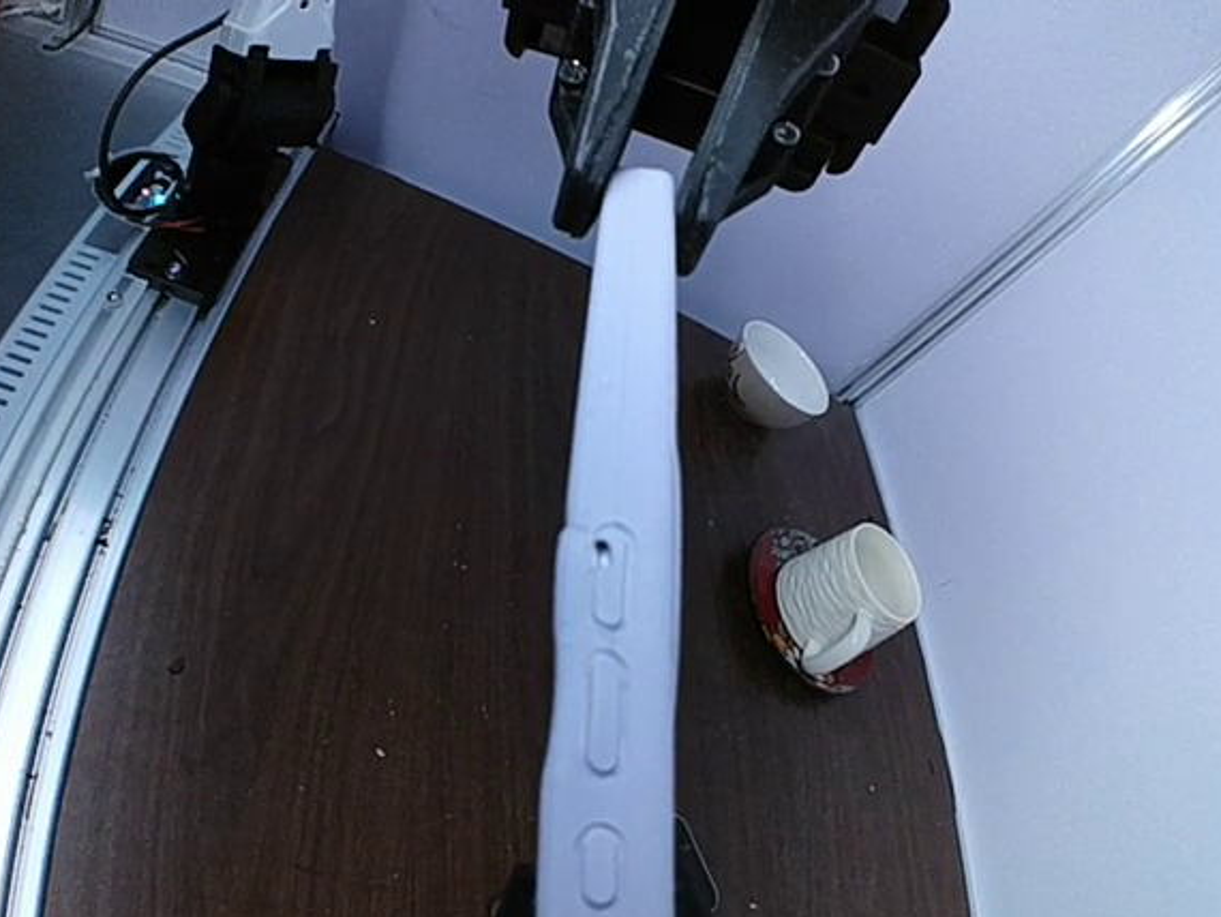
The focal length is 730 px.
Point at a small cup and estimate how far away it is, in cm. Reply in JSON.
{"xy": [778, 391], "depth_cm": 65.9}
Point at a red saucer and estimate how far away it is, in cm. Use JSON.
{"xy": [778, 545], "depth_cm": 62.0}
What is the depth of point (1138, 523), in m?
0.562
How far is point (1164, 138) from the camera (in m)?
0.589
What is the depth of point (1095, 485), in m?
0.614
